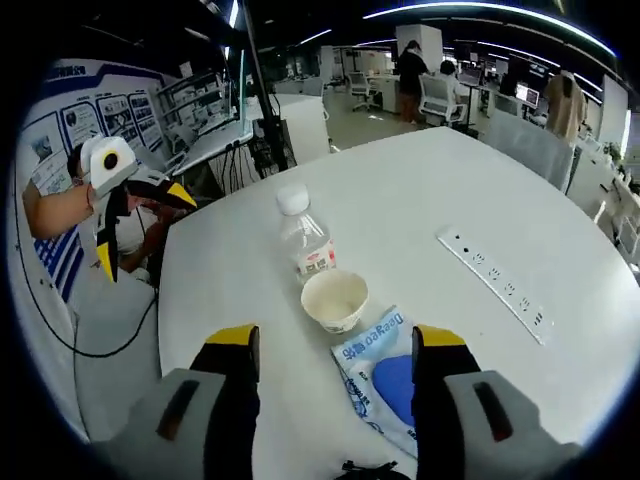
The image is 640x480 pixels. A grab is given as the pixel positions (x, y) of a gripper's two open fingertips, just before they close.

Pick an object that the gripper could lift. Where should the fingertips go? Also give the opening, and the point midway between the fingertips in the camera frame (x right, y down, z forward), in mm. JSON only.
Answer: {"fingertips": [[303, 316], [372, 299]], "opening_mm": 90, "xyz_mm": [9, 95, 253]}

